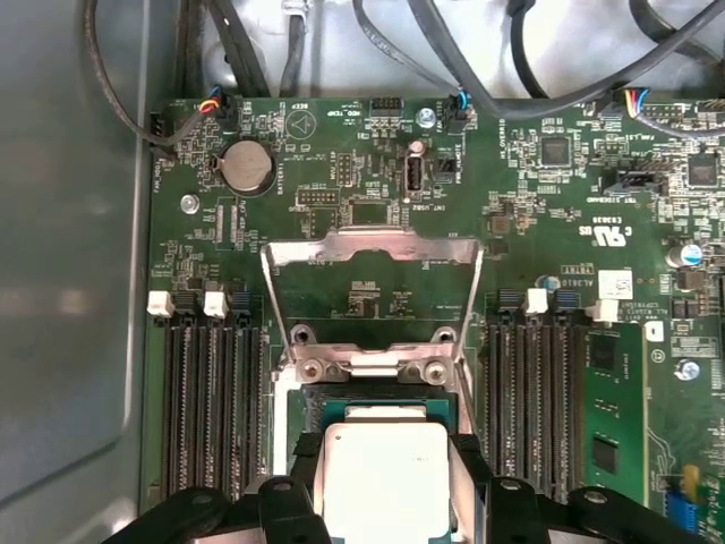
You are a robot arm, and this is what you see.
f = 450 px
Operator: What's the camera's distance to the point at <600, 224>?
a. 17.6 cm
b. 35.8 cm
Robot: a. 17.6 cm
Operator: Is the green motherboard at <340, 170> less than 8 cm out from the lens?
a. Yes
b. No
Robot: b. No
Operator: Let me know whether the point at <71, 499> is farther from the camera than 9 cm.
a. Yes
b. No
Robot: a. Yes
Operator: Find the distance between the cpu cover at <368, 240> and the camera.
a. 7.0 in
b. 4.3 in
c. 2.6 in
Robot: a. 7.0 in
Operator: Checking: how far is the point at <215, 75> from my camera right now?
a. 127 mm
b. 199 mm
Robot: b. 199 mm
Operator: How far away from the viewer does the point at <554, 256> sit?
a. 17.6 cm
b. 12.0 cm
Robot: a. 17.6 cm
